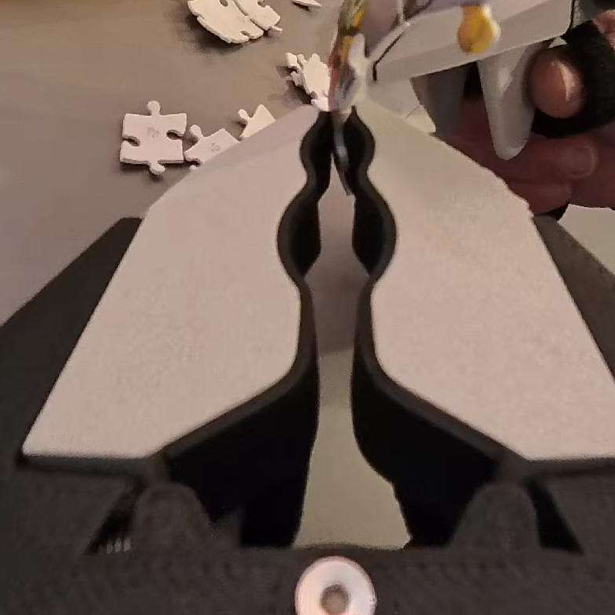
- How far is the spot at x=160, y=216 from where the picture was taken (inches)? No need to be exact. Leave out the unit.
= 4
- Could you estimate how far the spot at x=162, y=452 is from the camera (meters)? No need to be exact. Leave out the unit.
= 0.07
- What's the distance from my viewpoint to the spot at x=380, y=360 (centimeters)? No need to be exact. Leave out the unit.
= 8
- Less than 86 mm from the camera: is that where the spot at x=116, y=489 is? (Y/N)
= Y
